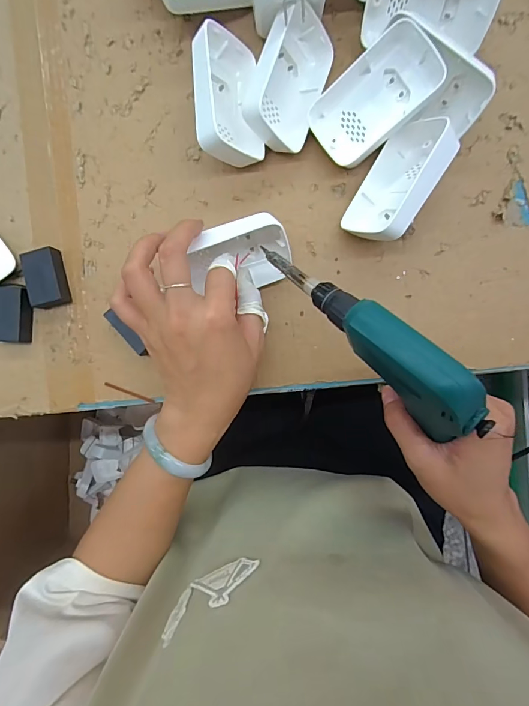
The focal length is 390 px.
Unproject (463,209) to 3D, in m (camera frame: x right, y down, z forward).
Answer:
(0.169, -0.122, 0.328)

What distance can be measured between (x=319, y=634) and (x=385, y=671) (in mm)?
34

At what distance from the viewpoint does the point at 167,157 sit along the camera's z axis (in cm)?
34.5

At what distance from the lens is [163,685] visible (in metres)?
0.192

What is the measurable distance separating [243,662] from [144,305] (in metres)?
0.209

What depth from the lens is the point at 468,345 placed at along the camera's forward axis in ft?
1.079

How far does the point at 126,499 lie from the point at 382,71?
397 mm

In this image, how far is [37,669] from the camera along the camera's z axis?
241 mm

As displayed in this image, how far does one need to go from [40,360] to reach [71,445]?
2.913 ft

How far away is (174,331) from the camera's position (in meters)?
0.255

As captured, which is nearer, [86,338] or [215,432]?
[215,432]

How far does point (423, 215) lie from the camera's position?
329mm

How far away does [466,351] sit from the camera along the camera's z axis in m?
0.329

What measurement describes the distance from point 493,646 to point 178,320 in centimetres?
26.2

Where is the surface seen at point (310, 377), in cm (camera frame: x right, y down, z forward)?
(4.1, 2.2, 33.6)

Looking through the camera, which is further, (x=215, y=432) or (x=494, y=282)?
(x=494, y=282)

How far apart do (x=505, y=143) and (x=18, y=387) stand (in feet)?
1.573

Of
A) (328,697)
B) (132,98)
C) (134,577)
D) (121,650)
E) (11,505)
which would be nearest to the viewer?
(328,697)

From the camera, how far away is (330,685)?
0.592 ft

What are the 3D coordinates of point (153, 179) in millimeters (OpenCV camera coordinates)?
(-100, -155, 346)

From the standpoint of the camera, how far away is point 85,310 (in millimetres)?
351

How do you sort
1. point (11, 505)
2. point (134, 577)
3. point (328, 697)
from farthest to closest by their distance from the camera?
point (11, 505), point (134, 577), point (328, 697)

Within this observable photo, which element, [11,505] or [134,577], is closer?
[134,577]
